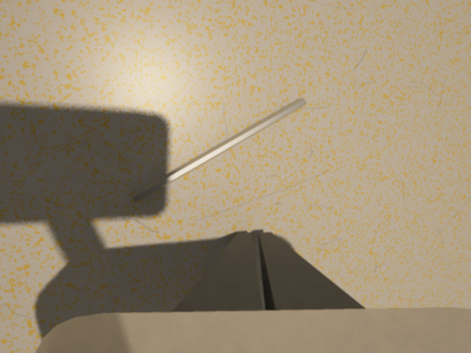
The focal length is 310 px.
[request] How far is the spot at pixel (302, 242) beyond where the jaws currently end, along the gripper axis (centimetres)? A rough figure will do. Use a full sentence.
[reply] Along the gripper's pointing direction, the spot at pixel (302, 242) lies ahead of the fingertips by 1 cm.
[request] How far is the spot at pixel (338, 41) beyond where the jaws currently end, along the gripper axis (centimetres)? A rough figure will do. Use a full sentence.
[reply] Along the gripper's pointing direction, the spot at pixel (338, 41) lies ahead of the fingertips by 4 cm.
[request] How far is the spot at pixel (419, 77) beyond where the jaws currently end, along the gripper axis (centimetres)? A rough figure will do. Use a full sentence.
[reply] Along the gripper's pointing direction, the spot at pixel (419, 77) lies ahead of the fingertips by 5 cm.
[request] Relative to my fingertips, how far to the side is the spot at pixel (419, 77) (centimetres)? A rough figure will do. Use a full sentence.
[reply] The sideways correction needed to align the end effector with the spot at pixel (419, 77) is 9 cm to the right.
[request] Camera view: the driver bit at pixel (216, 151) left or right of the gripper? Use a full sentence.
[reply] Relative to my fingers, the driver bit at pixel (216, 151) is on my left.
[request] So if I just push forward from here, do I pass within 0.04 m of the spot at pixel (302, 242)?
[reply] yes
